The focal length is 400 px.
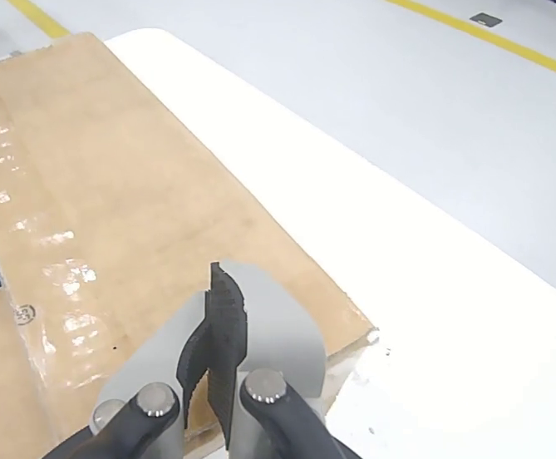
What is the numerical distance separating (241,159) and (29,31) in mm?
2213

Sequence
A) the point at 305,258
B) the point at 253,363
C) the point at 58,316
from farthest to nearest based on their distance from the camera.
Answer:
the point at 305,258, the point at 58,316, the point at 253,363

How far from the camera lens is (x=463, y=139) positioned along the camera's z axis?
1.504 metres

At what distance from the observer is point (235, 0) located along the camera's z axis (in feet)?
7.304

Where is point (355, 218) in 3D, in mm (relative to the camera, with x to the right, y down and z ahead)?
(71, -9, 412)

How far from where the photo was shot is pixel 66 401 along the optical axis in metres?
0.119

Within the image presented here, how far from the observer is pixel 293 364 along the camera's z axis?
0.311ft

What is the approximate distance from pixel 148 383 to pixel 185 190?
0.398 feet

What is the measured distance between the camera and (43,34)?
2.002 metres

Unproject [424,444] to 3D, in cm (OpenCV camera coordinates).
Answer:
(10.2, 15.0, 27.2)

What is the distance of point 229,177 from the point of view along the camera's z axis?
199 millimetres

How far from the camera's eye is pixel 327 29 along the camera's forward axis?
201.0cm

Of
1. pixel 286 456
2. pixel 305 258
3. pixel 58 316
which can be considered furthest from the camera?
pixel 305 258

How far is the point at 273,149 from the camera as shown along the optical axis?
1.565 ft

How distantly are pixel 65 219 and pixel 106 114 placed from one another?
85 millimetres

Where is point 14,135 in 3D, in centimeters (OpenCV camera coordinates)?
(-15.1, -5.5, 21.6)

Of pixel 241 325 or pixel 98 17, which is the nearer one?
pixel 241 325

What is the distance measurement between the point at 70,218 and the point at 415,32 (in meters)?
2.148

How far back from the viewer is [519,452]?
0.272 metres

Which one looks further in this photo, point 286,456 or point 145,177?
point 145,177

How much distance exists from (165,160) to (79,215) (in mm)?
53

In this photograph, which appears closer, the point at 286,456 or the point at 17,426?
the point at 286,456

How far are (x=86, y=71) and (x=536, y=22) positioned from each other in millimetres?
2415
